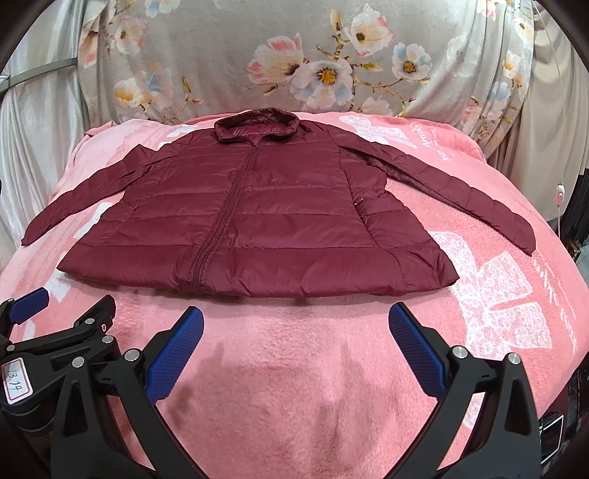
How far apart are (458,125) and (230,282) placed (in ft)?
3.324

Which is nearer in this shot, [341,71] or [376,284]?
[376,284]

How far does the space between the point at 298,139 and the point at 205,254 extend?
40.6 centimetres

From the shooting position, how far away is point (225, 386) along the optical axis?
146 mm

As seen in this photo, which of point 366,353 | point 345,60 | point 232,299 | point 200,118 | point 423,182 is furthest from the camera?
point 200,118

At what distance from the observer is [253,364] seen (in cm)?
16.2

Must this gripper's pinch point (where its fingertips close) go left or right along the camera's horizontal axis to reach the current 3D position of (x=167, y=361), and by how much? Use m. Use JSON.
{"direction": "left", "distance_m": 0.050}

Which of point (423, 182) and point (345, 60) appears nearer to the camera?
point (423, 182)

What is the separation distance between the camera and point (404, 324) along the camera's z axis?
9.0 cm

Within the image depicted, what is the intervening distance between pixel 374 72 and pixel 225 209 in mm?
705

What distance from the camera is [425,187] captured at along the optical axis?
0.371m

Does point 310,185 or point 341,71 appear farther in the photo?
point 341,71

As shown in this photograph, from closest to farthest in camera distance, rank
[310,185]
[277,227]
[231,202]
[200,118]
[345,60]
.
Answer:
[277,227]
[231,202]
[310,185]
[345,60]
[200,118]

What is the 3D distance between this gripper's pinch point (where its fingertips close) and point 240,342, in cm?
8.4

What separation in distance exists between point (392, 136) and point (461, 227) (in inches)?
17.96

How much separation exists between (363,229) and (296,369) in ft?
0.593

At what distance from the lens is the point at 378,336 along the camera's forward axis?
182 mm

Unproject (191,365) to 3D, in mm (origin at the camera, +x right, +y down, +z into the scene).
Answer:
(-87, 107, 156)

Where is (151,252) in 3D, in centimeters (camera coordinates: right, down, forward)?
(-15.4, 1.5, 21.1)

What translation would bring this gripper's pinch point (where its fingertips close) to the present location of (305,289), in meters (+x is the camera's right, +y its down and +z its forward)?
(0.009, 0.005, 0.058)

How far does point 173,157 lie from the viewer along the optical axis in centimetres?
46.2

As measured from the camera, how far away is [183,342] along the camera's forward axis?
85mm

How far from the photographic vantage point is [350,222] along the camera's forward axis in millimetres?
273

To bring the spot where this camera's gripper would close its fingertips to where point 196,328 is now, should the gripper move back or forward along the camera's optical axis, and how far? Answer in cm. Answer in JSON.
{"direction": "back", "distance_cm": 3.0}

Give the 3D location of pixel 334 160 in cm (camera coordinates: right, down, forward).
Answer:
(8.0, -15.5, 42.6)

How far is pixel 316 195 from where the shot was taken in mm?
314

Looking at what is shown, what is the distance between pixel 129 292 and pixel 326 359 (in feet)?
0.731
